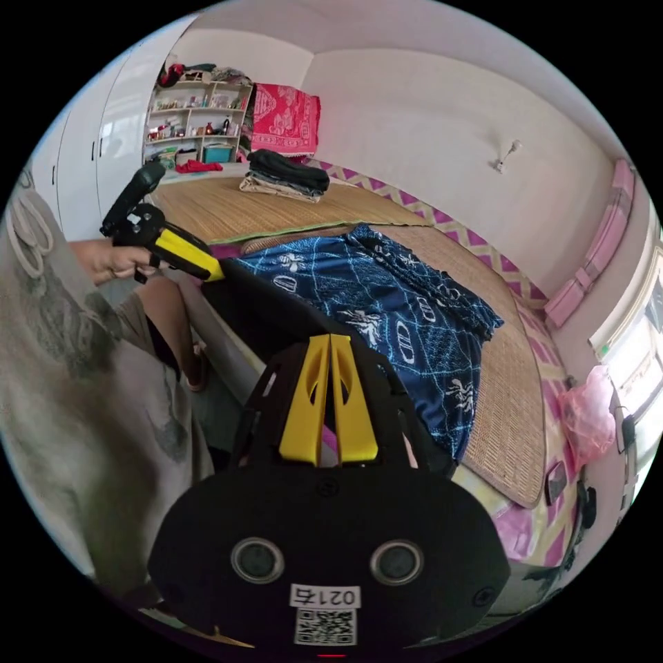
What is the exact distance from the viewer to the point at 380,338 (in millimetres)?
340

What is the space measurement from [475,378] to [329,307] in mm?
340

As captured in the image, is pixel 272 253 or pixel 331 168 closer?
pixel 272 253

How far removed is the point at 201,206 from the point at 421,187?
1.884 metres

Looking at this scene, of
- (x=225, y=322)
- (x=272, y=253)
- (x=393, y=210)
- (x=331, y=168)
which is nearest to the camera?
(x=225, y=322)

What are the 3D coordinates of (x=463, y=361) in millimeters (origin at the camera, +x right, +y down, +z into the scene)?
(282, 44, 368)

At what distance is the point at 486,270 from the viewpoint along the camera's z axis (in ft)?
3.935

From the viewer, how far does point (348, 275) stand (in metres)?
0.437

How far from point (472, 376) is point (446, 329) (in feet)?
0.446

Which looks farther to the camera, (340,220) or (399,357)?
(340,220)

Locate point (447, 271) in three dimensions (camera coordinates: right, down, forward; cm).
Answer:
(50.2, -31.0, 74.9)

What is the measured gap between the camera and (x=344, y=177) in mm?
1818

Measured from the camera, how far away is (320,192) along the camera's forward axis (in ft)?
2.438

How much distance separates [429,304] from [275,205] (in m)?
0.647

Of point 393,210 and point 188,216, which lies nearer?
point 188,216

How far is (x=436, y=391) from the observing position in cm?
30.4

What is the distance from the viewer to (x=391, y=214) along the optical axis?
1108mm

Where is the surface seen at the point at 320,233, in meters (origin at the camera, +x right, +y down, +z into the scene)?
(-0.043, -0.335, 0.558)

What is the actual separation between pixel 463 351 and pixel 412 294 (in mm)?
188

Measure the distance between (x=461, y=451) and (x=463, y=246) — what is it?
6.099 feet

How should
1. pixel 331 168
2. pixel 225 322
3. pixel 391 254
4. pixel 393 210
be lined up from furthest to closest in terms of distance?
pixel 331 168
pixel 393 210
pixel 391 254
pixel 225 322

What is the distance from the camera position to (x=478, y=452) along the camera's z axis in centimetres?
25.0

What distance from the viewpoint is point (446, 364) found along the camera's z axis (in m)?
0.354
